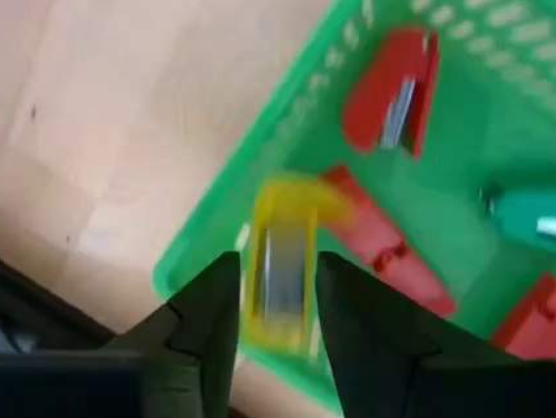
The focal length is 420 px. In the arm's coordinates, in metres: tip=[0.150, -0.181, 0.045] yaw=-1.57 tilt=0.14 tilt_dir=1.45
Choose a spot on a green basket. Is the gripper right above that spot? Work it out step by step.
Green basket: at (339, 75)
Going straight down, the gripper lands at: (276, 269)
Gap right in the image: about 0.018 m
Gap up in the image: about 0.046 m
Image right, in the arm's axes = (cos(yaw), sin(yaw)) = (cos(-1.57), sin(-1.57)) = (0.001, -1.000)
Image up, in the arm's axes = (-sin(yaw), cos(yaw)) = (1.000, 0.001)
Move = gap right * image right + gap up * image up = 0.018 * (0.001, -1.000) + 0.046 * (1.000, 0.001) = (0.046, -0.018) m
New position = tip + move = (0.150, -0.181) + (0.046, -0.018) = (0.196, -0.199) m
Length of the move = sqrt(0.046^2 + (-0.018)^2) = 0.049 m
Lined up (within 0.02 m)? 0.049 >= 0.02, so no
